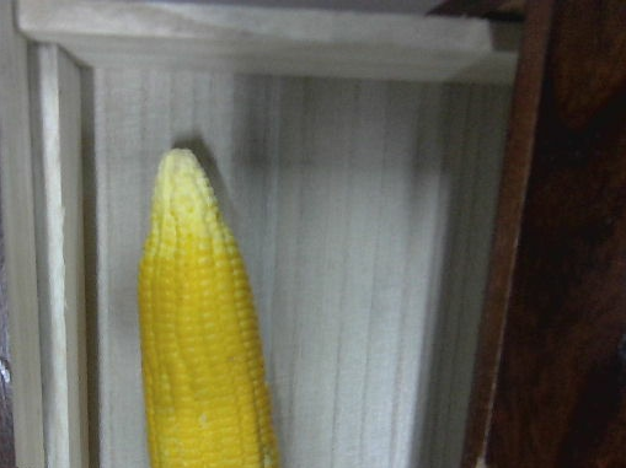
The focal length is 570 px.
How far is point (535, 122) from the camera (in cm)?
15.2
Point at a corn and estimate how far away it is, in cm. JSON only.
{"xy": [213, 442], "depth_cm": 20.3}
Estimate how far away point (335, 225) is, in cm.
23.7
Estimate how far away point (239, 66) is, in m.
0.209
